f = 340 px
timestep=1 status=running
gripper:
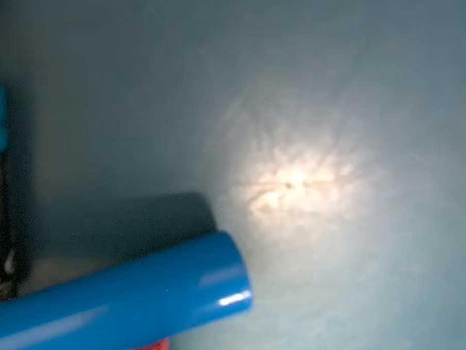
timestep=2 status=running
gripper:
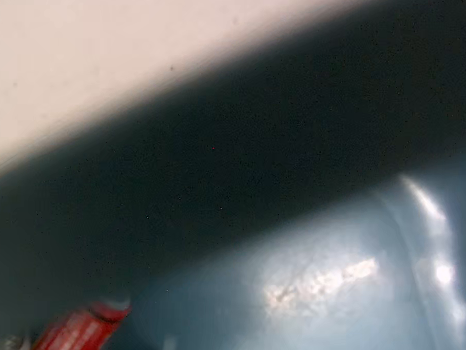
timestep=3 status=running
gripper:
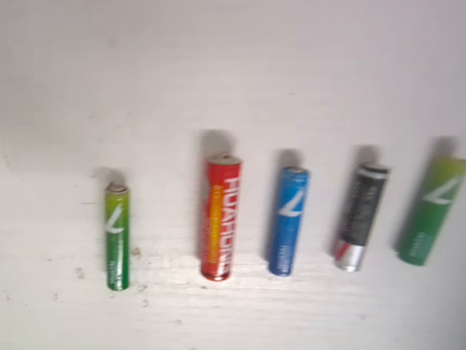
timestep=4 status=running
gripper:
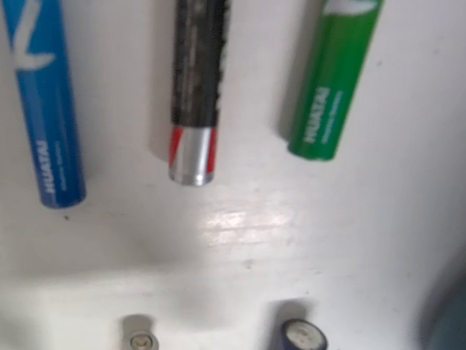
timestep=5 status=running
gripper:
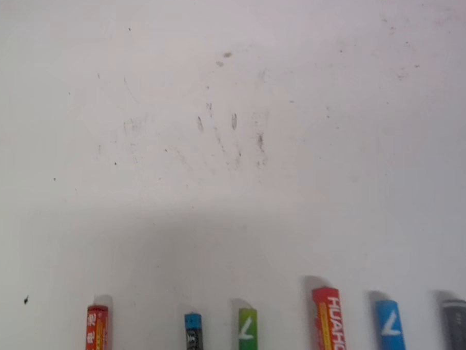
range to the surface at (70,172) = 26.1 cm
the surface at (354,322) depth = 20.4 cm
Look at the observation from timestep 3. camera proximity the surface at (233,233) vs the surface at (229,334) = The surface at (233,233)
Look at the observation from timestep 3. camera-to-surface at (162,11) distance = 12.2 cm
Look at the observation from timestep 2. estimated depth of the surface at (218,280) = 7.8 cm
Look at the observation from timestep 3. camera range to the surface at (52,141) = 12.3 cm
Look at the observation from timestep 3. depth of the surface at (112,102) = 12.5 cm
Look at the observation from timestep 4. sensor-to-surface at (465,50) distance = 9.3 cm
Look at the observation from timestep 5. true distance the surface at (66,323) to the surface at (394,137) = 24.4 cm
